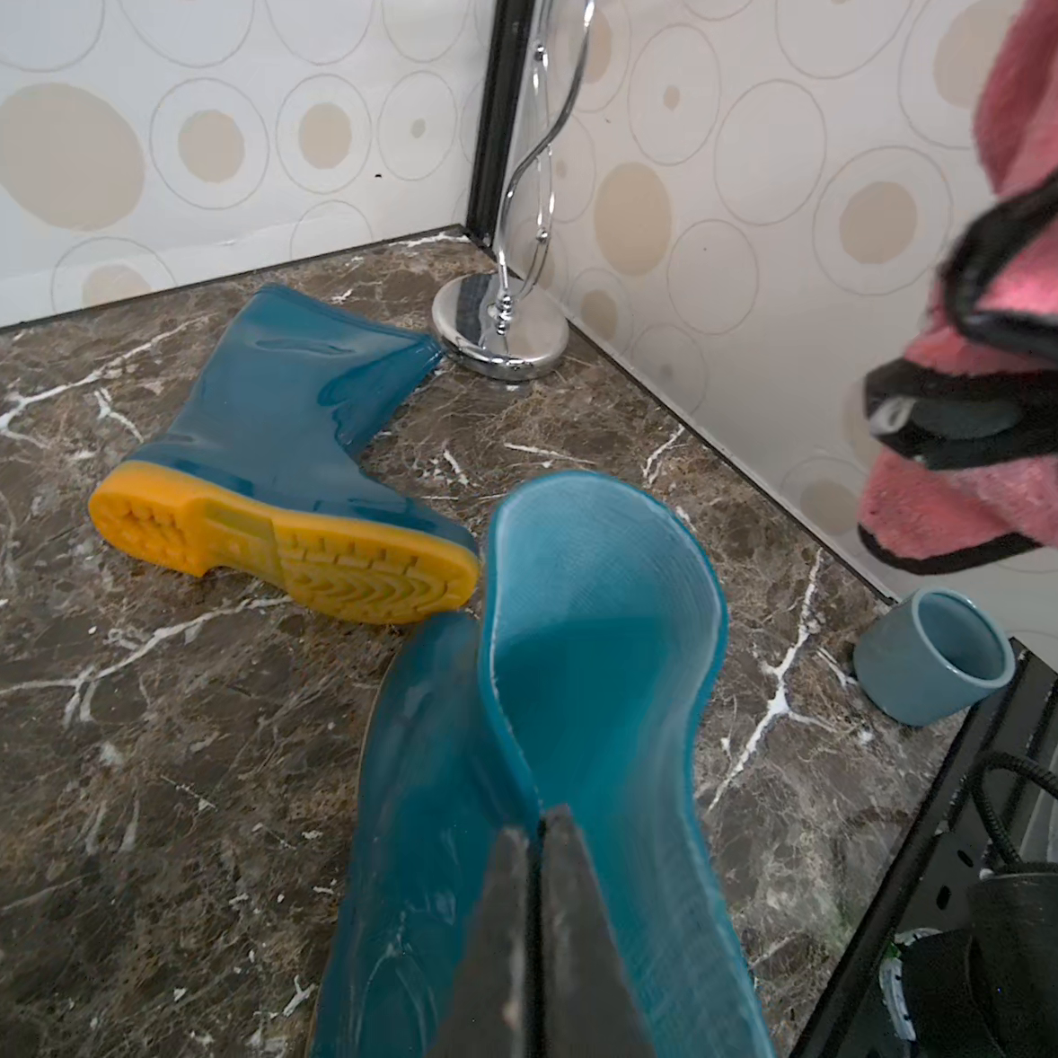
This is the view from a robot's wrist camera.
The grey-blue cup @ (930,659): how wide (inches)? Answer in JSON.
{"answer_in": 4.0}
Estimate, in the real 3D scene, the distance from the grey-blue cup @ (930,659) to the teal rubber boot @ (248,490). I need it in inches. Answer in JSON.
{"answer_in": 18.1}
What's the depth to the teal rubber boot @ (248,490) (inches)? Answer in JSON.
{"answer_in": 14.6}
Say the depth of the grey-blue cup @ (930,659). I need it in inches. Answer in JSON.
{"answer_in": 16.2}
